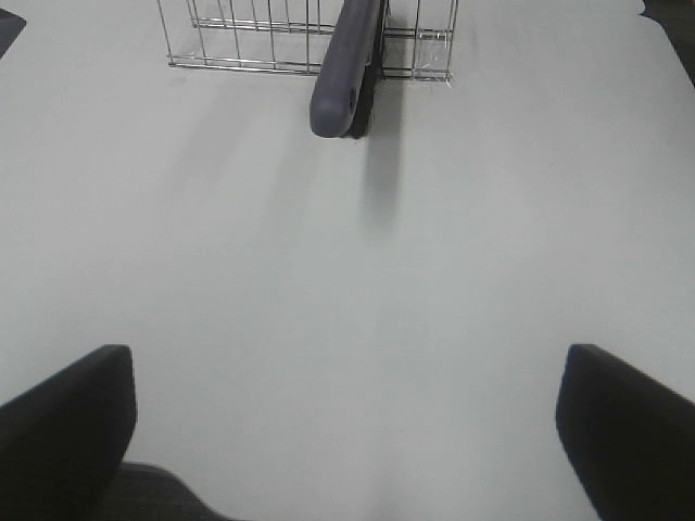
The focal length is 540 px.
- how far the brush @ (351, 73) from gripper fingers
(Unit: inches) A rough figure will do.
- 11 inches, roughly.
